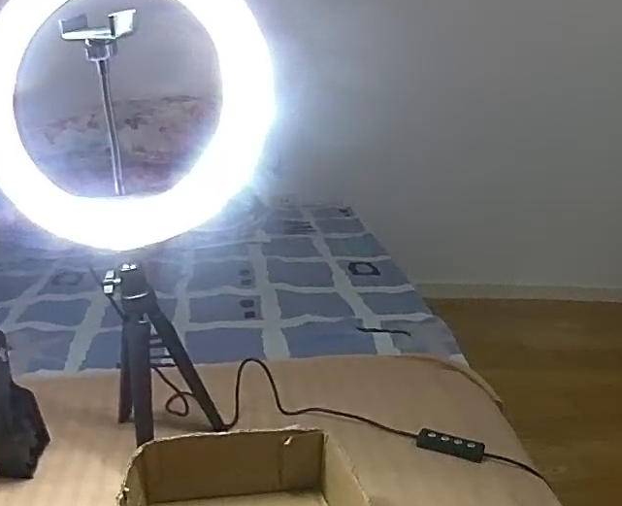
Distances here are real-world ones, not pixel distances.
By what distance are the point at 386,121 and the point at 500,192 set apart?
438 millimetres

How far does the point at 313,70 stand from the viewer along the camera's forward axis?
1690mm

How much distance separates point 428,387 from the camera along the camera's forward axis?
0.70 m

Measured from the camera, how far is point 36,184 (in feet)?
1.58

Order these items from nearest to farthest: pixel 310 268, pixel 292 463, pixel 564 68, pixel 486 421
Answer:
1. pixel 292 463
2. pixel 486 421
3. pixel 310 268
4. pixel 564 68

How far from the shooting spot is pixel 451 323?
5.750ft

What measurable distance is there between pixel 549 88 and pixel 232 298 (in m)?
1.33

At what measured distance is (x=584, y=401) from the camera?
1322 millimetres

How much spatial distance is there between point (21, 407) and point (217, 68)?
354mm

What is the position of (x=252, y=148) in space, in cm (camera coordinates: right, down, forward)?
(-4.4, -8.3, 46.3)

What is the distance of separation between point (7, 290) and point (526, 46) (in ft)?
5.24

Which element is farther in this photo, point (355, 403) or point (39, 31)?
point (355, 403)

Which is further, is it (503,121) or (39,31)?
(503,121)

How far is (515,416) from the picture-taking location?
1260mm

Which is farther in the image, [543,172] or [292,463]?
[543,172]

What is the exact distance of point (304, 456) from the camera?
0.49m

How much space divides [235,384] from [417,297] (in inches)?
17.64

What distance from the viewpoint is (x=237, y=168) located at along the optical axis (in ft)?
1.54

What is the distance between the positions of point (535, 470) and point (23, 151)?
56.7cm

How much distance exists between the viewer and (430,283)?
75.99 inches

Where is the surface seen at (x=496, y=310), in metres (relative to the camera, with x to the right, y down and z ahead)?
(0.601, 0.169, 1.871)

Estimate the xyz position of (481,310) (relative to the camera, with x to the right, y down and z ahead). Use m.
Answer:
(0.550, 0.170, 1.869)

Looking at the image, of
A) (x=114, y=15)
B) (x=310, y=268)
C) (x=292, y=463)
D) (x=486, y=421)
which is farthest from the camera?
(x=310, y=268)
